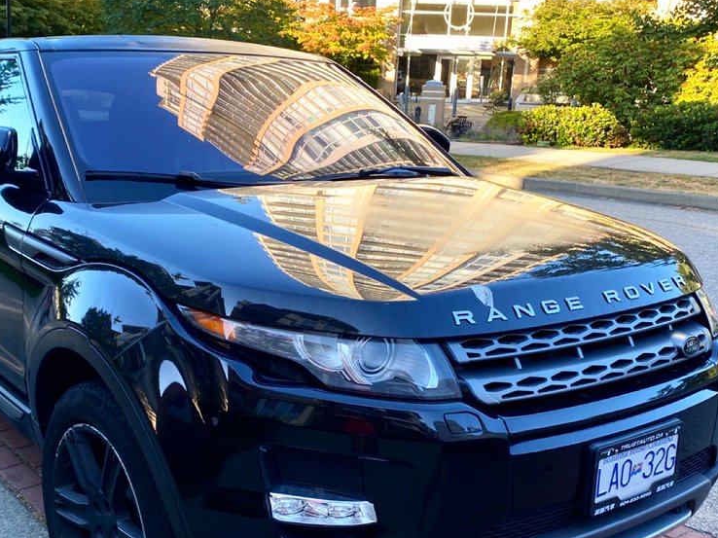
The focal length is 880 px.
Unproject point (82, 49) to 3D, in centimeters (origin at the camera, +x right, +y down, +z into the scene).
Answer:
(-110, -87, 352)

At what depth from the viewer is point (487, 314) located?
7.21 feet

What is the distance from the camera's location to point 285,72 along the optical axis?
393 cm

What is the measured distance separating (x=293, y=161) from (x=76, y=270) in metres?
1.01

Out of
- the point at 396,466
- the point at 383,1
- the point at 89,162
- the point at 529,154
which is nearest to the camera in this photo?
the point at 396,466

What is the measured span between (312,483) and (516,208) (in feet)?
4.71

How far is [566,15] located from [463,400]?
35.4 meters

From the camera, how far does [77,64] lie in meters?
3.40

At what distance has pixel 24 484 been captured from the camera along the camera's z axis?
3.77m

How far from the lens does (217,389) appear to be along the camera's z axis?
2.11 metres

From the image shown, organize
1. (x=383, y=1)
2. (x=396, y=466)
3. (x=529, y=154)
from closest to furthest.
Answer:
(x=396, y=466)
(x=529, y=154)
(x=383, y=1)

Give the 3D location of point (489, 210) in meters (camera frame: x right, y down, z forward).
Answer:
(0.45, -0.20, 3.05)

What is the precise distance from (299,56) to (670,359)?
250 centimetres

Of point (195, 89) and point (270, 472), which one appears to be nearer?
point (270, 472)

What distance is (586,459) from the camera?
88.3 inches

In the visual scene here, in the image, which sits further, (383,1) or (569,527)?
(383,1)

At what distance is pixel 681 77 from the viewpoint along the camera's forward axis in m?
23.4

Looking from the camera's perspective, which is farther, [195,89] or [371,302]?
[195,89]

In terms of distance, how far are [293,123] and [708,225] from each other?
9.24 m

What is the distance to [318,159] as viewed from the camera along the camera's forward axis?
3.45 metres

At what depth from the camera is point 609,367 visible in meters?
2.36

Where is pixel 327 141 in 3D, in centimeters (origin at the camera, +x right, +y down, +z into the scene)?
(-13, -51, 357)

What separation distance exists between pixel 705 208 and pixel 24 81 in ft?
38.2
